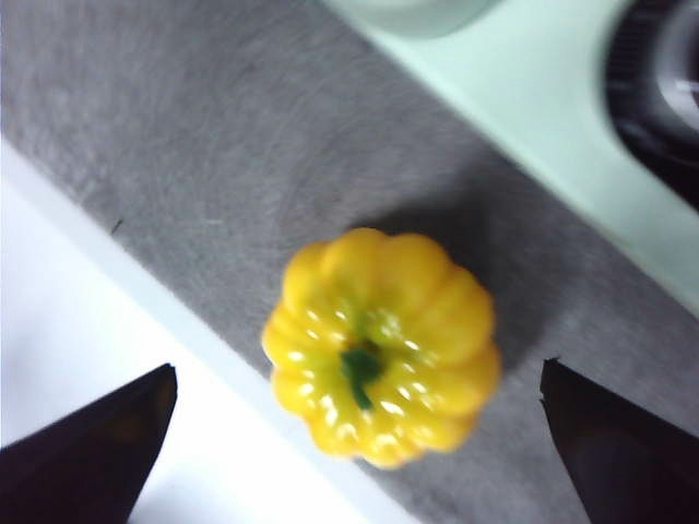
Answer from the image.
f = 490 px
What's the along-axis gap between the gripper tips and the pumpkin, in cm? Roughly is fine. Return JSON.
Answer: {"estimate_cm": 3}
